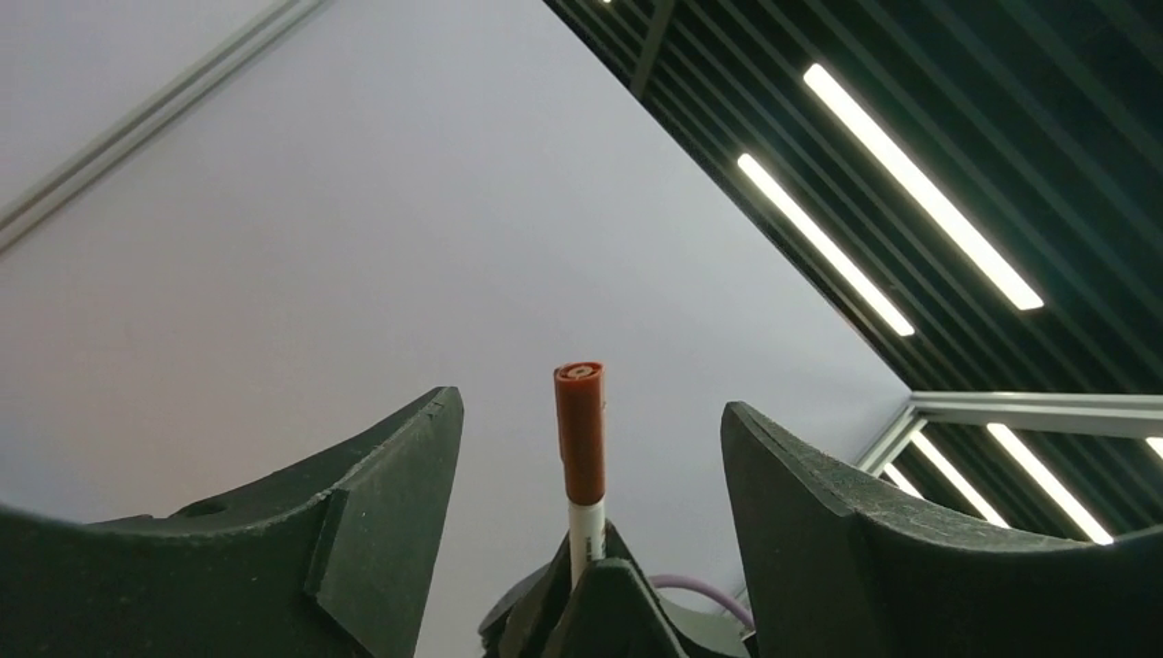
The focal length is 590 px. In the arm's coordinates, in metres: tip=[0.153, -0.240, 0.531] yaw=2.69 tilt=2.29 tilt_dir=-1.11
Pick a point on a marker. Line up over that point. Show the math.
Marker: at (579, 376)
Spot straight below the gripper: (569, 429)
Offset right in the image ≈ -0.006 m
Offset up in the image ≈ -0.013 m (measured parallel to the ground, though from here the point appears above the landing spot)
Image right, in the arm's axes = (cos(yaw), sin(yaw)) = (cos(2.69), sin(2.69)) = (-0.900, 0.436)
Image up, in the arm's axes = (-sin(yaw), cos(yaw)) = (-0.436, -0.900)
Move = offset right × image right + offset up × image up = -0.006 × (-0.900, 0.436) + (-0.013) × (-0.436, -0.900) = (0.011, 0.009) m
Target = tip + move = (0.153, -0.240) + (0.011, 0.009) = (0.164, -0.231) m
Distance to move = √(0.011² + 0.009²) = 0.014 m
Lined up already (within 0.02 m)? 0.014 < 0.02, so yes
